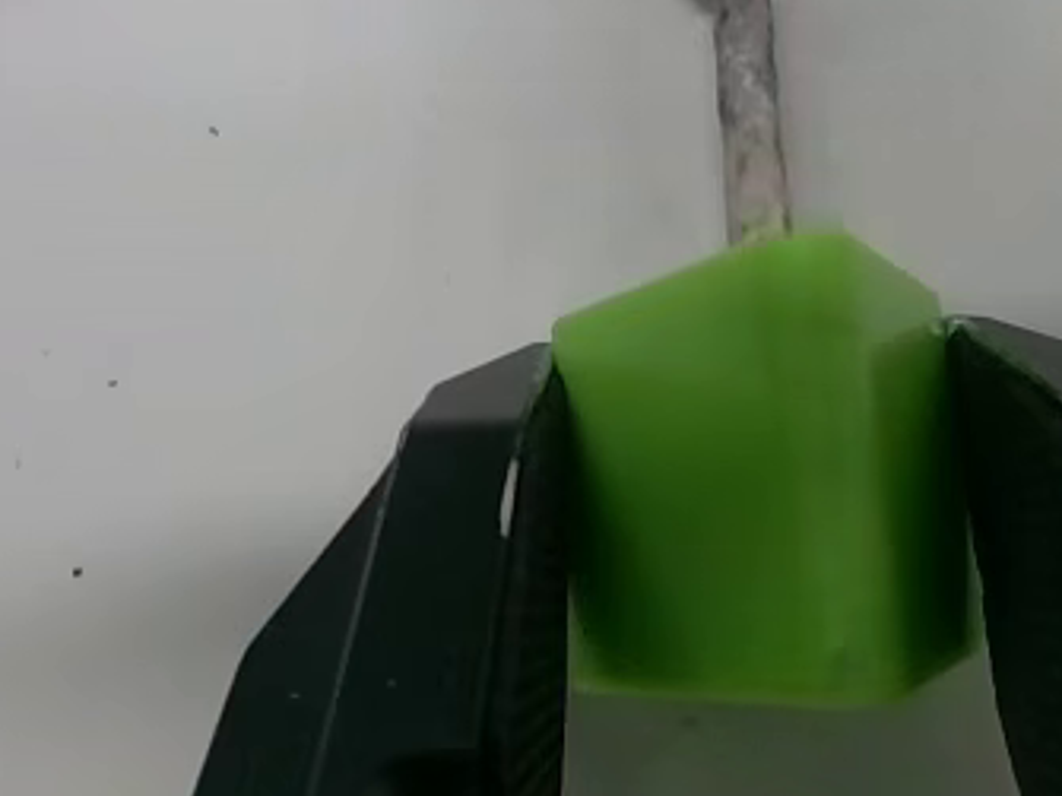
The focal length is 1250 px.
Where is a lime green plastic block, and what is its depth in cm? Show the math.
Location: (765, 464)
Endpoints: (749, 246), (780, 704)
Size in pixels = √((780 − 749)² + (704 − 246)²) = 459 px
Real size ≈ 2.9 cm
Depth = focal length × real size ÷ size in pixels = 1250 × 2.9 ÷ 459 = 7.9 cm
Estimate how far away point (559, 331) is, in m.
0.09
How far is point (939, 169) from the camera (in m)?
0.10
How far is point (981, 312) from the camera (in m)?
0.10
